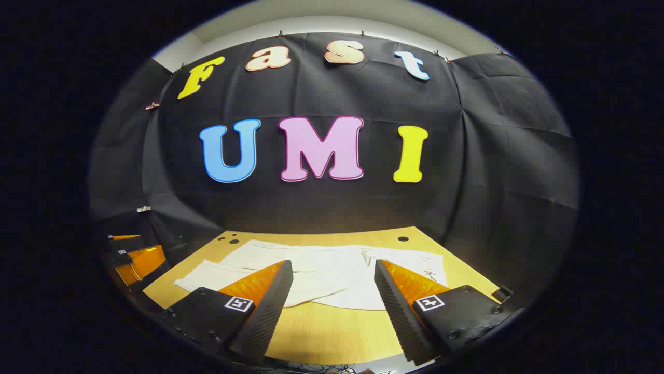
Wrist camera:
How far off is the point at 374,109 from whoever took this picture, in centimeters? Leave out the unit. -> 63.1
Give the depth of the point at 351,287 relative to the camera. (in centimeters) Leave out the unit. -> 41.6
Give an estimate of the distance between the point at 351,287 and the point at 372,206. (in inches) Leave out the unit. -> 18.7
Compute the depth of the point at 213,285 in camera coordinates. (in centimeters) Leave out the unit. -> 36.0
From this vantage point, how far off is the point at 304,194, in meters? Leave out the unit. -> 0.753
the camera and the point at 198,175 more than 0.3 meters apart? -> Yes
